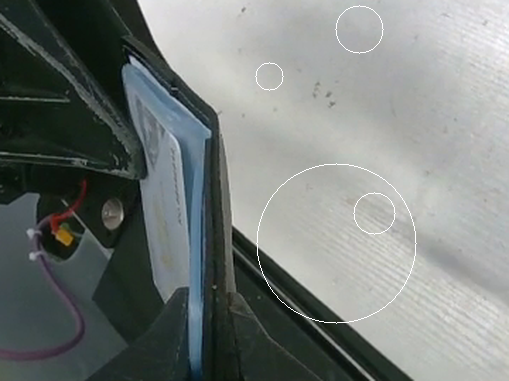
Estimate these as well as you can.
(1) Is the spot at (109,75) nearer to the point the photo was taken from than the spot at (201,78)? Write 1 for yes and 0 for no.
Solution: 1
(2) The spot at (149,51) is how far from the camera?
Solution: 197 mm
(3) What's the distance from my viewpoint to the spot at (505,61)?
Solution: 316 mm
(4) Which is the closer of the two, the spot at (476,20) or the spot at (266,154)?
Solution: the spot at (476,20)
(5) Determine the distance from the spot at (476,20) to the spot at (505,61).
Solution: 30 mm
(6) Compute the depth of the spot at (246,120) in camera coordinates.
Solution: 425 mm
